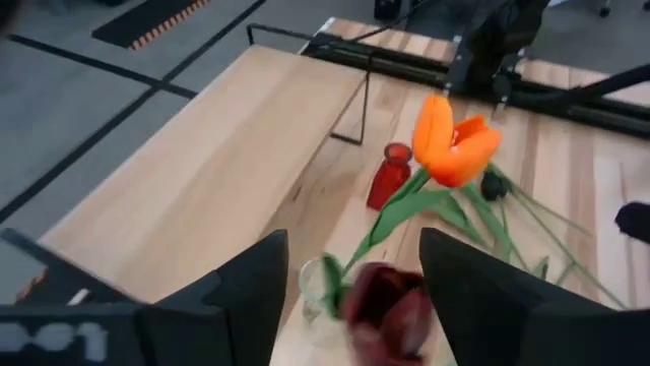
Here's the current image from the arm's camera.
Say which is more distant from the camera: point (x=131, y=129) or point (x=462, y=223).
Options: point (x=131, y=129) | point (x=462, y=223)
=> point (x=131, y=129)
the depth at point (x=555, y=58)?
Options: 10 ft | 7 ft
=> 7 ft
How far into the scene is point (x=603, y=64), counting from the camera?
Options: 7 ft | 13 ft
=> 7 ft
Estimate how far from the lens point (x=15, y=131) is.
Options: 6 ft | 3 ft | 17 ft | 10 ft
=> 6 ft
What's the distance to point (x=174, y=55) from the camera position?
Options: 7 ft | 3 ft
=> 7 ft
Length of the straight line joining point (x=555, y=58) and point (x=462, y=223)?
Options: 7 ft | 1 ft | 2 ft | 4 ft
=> 7 ft
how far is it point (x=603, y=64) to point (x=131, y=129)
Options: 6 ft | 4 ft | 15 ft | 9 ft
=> 9 ft
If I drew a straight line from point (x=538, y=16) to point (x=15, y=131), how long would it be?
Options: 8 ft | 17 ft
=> 8 ft
